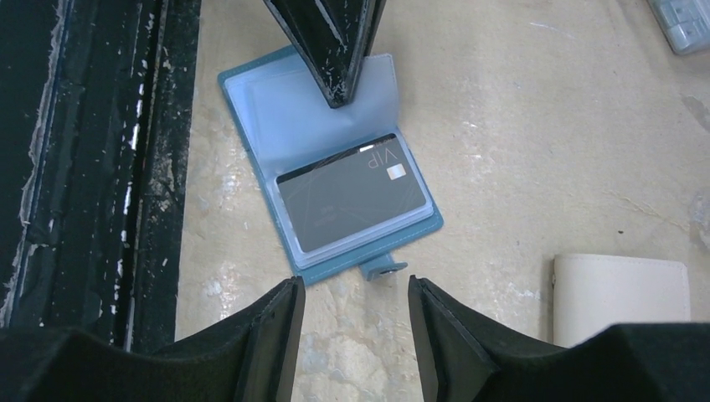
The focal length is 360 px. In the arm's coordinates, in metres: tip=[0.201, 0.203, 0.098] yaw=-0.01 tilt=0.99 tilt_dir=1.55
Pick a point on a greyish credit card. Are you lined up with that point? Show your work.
Greyish credit card: pixel (353, 190)
Going straight down, the gripper lands at: (353, 296)
Error right in the picture ≈ 0.000 m
Error up in the picture ≈ 0.067 m
Picture right, in the arm's axes = (cos(yaw), sin(yaw)) = (cos(-0.01), sin(-0.01)) = (1.000, -0.010)
Picture up, in the arm's axes = (-sin(yaw), cos(yaw)) = (0.010, 1.000)
Move = error right · picture right + error up · picture up = 0.000 · (1.000, -0.010) + 0.067 · (0.010, 1.000) = (0.001, 0.067) m
Target = tip + move = (0.201, 0.203) + (0.001, 0.067) = (0.202, 0.270) m
Length of the move = √(0.001² + 0.067²) = 0.067 m
Lined up (within 0.02 m)? 0.067 ≥ 0.02, so no
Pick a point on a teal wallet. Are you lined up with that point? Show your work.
Teal wallet: pixel (296, 131)
Going straight down, the gripper lands at: (353, 296)
Error right in the picture ≈ -0.038 m
Error up in the picture ≈ 0.106 m
Picture right, in the arm's axes = (cos(yaw), sin(yaw)) = (cos(-0.01), sin(-0.01)) = (1.000, -0.010)
Picture up, in the arm's axes = (-sin(yaw), cos(yaw)) = (0.010, 1.000)
Move = error right · picture right + error up · picture up = -0.038 · (1.000, -0.010) + 0.106 · (0.010, 1.000) = (-0.037, 0.106) m
Target = tip + move = (0.201, 0.203) + (-0.037, 0.106) = (0.164, 0.309) m
Length of the move = √((-0.037)² + 0.106²) = 0.112 m
Lined up (within 0.02 m)? 0.112 ≥ 0.02, so no
